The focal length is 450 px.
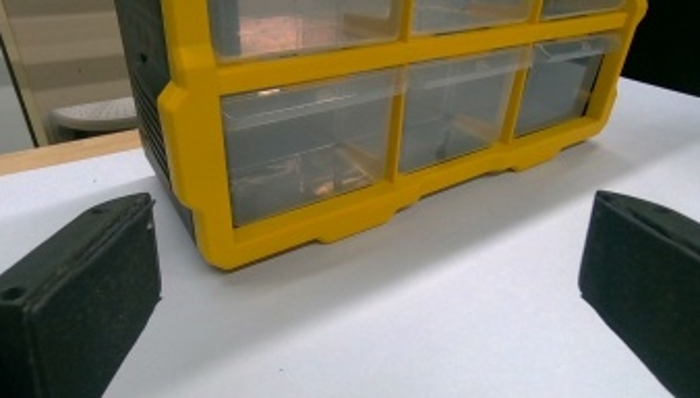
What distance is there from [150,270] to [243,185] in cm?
16.7

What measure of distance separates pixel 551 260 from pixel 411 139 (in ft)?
0.39

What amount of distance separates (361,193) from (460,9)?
5.26 inches

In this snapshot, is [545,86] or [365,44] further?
[545,86]

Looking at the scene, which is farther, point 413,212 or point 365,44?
point 413,212

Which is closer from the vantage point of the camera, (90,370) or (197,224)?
(90,370)

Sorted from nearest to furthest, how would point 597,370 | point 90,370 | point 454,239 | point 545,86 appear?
point 90,370, point 597,370, point 454,239, point 545,86

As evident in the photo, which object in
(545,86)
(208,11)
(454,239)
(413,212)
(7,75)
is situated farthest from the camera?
(7,75)

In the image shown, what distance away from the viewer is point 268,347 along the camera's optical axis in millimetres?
224

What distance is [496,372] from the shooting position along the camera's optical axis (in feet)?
0.72

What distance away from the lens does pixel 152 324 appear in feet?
0.75

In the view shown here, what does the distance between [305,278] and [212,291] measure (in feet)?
0.18

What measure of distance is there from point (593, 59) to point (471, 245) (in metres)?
0.23

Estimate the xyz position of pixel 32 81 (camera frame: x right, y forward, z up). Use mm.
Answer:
(-872, 1158, 321)

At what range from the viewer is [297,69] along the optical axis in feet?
0.74

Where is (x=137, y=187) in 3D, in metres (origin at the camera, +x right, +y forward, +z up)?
(-0.167, 0.342, 0.009)

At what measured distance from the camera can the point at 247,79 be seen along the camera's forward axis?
212 mm

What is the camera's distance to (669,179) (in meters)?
0.39

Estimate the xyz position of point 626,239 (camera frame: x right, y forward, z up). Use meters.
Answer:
(0.050, 0.084, -0.007)

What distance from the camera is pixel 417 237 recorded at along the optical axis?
0.31 m

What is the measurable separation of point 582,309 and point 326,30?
0.681ft

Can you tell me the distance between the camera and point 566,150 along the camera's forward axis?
0.43 meters

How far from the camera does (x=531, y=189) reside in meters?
0.37
